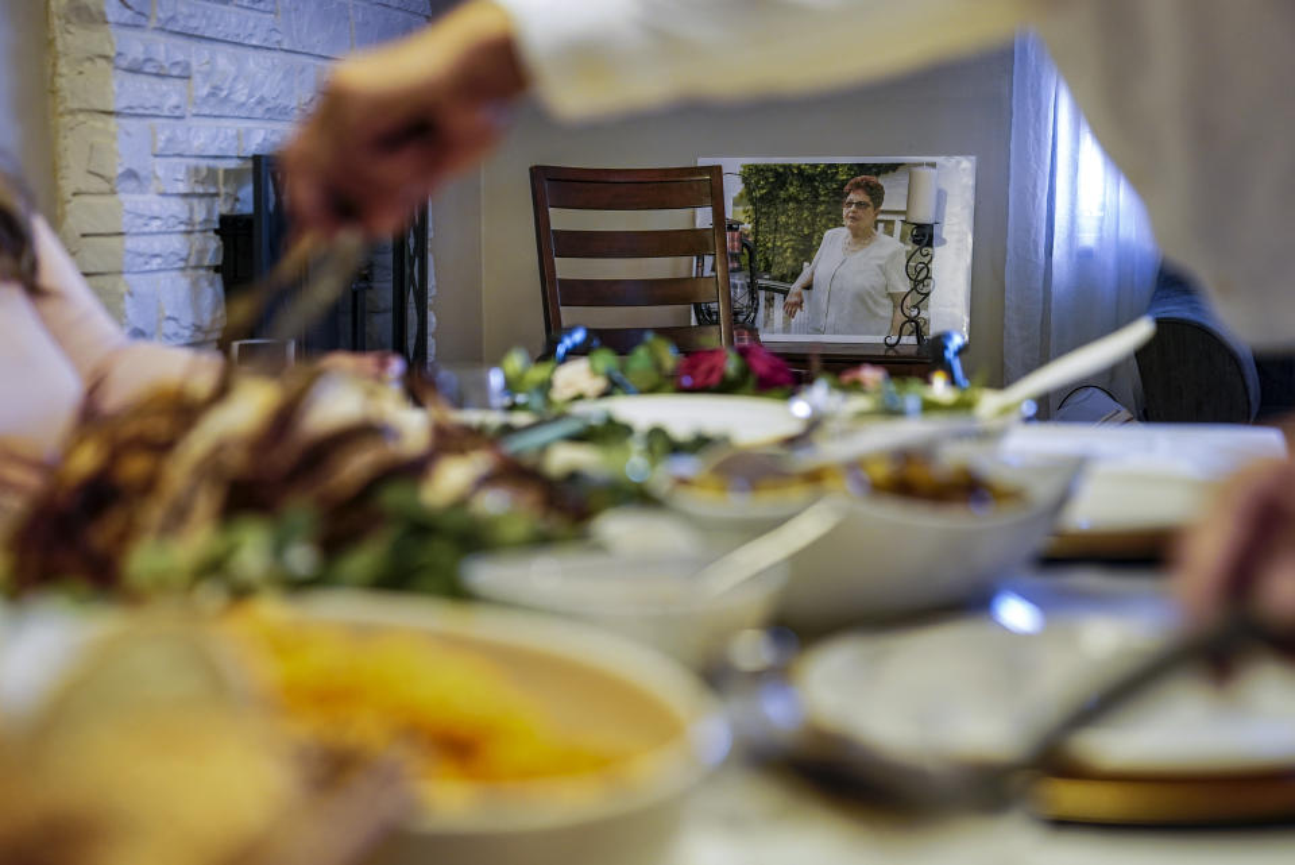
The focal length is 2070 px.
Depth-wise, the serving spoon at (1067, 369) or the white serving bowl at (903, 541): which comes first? That would be the white serving bowl.
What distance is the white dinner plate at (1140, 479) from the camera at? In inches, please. It's about 62.9 in away.
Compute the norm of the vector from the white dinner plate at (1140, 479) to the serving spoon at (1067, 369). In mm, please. roughly 108 mm
